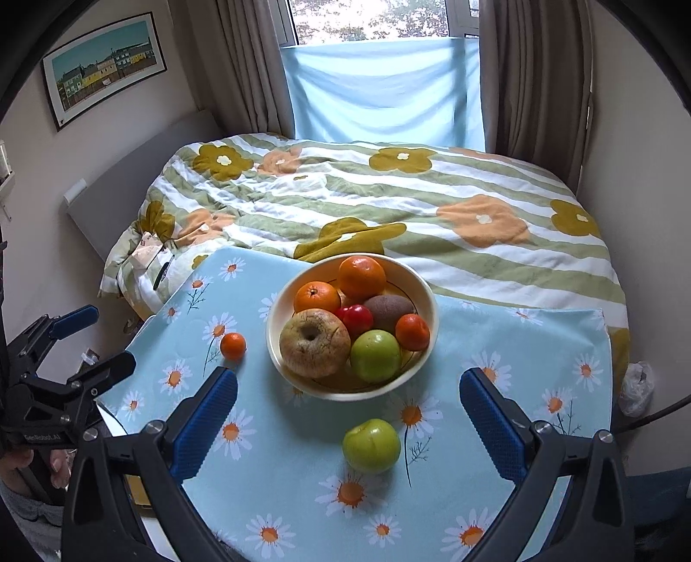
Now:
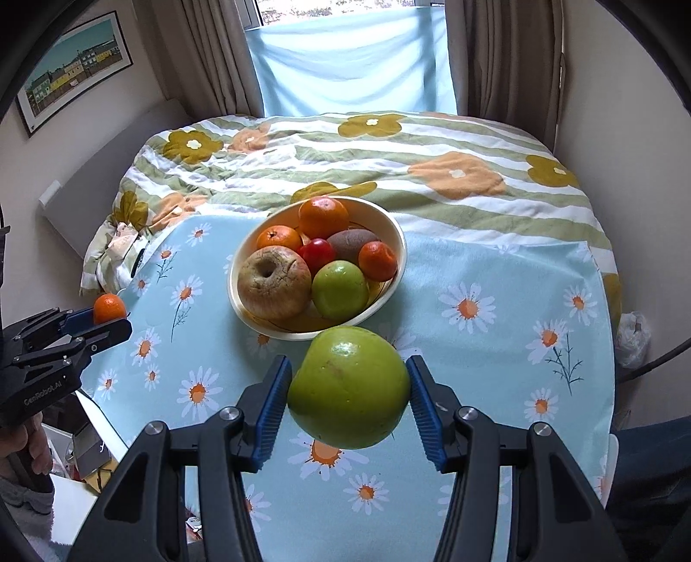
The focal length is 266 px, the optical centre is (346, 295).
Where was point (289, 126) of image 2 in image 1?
[320, 152]
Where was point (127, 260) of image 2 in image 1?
[150, 271]
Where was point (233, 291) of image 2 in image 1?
[272, 343]
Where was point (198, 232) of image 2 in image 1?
[231, 266]
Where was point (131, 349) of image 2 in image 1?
[159, 375]
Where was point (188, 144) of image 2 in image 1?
[218, 159]
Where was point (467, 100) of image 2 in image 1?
[496, 137]
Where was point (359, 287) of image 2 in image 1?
[395, 358]
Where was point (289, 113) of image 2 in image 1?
[320, 137]
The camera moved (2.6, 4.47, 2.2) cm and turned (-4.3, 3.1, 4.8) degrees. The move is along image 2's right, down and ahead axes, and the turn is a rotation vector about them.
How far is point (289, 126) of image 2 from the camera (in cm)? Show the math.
In image 1: (320, 152)
Lens distortion: too large to triangulate
Depth by eye ~ 99.1 cm
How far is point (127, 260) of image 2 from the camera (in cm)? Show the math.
In image 1: (150, 271)
Lens distortion: too large to triangulate
Depth by eye ~ 74.2 cm
